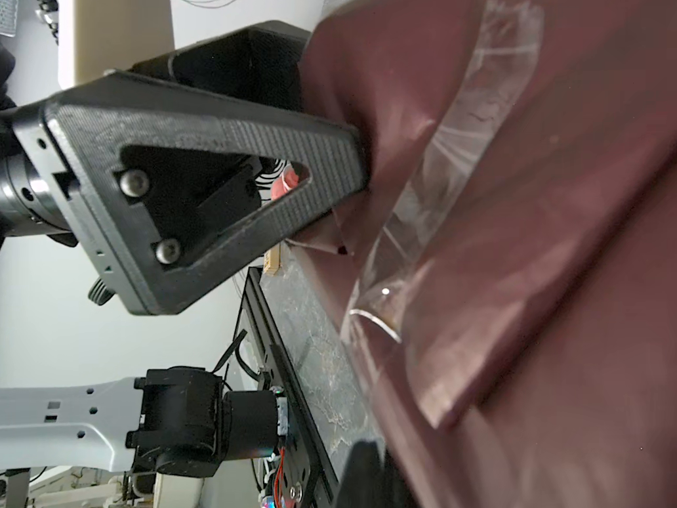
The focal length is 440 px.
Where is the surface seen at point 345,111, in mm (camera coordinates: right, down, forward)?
(2, -37, 119)

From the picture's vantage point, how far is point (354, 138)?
11.0 cm

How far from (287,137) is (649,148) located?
88 millimetres

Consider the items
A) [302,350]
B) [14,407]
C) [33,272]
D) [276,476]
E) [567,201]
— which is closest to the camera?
[567,201]

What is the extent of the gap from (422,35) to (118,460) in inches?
17.13

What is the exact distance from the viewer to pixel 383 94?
10.4cm

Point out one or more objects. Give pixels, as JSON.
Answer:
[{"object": "clear tape strip", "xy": [473, 118]}]

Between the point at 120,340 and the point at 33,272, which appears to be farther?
the point at 120,340

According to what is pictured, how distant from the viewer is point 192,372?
1.529 ft

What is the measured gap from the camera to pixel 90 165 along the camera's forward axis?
0.121 m

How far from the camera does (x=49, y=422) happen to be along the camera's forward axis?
0.401m

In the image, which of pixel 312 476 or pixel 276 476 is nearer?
pixel 312 476

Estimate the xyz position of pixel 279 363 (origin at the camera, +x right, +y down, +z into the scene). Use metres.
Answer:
(-0.067, 0.119, 0.551)

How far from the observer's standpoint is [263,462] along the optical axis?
1.631 feet

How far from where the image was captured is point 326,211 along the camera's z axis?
122 millimetres

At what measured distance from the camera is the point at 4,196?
195 mm

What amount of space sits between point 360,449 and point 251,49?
0.160 metres

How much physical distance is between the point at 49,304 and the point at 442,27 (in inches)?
30.05
